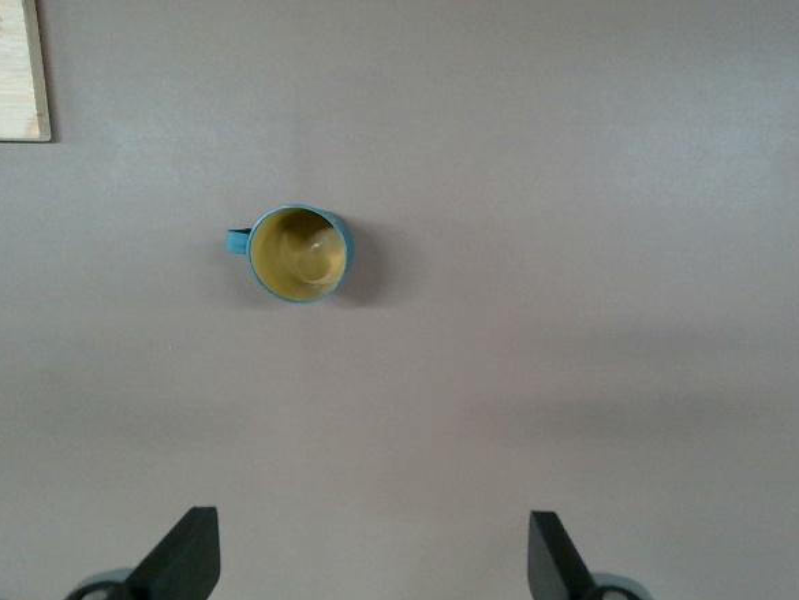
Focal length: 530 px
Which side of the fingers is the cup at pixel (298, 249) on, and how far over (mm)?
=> Looks like 97 millimeters left.
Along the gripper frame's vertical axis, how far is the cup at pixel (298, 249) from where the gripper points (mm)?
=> Move the gripper 97 millimeters up.
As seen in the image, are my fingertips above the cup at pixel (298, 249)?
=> No.
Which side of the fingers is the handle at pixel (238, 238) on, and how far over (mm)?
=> Looks like 133 millimeters left.
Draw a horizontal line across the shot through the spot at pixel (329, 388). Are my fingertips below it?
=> Yes.
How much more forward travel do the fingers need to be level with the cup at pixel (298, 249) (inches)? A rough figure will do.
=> 14 inches or so.
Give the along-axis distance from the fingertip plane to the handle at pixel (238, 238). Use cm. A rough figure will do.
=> 29 centimeters from the fingertips.
